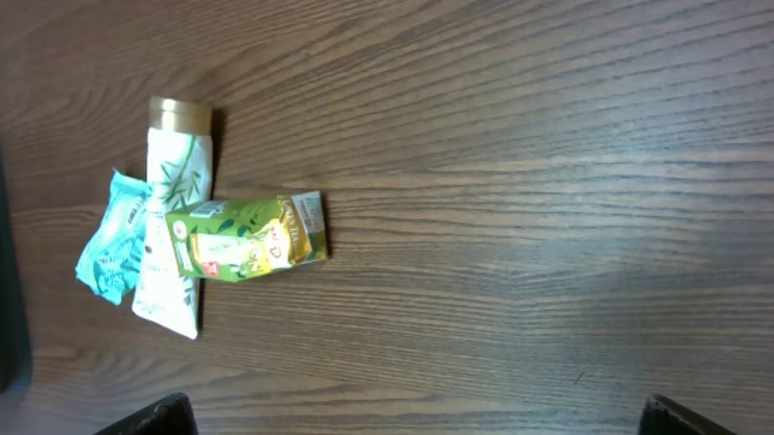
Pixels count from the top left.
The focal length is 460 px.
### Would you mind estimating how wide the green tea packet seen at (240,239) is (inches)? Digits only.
2.4

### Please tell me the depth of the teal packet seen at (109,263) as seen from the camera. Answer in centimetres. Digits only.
43.4

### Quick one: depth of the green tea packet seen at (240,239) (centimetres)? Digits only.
34.2

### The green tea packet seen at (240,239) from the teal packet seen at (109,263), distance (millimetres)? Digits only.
187

